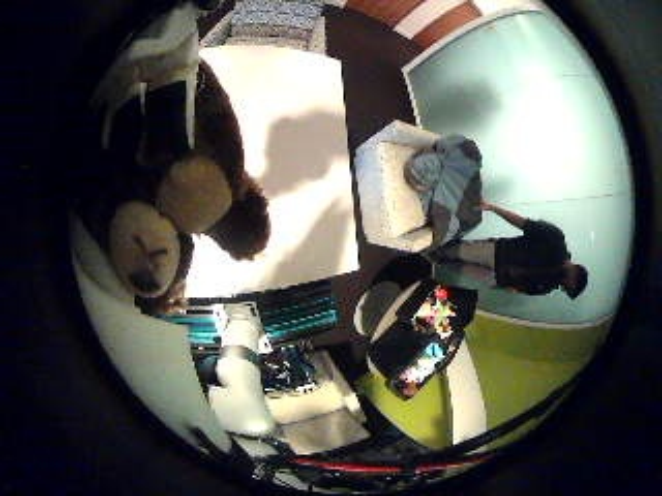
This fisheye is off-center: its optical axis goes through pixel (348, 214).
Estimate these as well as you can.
(1) Distance of the surface at (334,265) from the lens, in centimeters? Leave out the unit.
Solution: 42.9
(2) Pick the farther one: the surface at (334,253) or the surface at (460,127).
Solution: surface at (460,127)
(3) Looking at this photo, what's the depth of the surface at (381,224), in centimeters? Leave out the unit.
Solution: 107.1
(4) Compare the depth of the surface at (458,114) and the surface at (259,294); which is closer to the camera?
Solution: surface at (259,294)
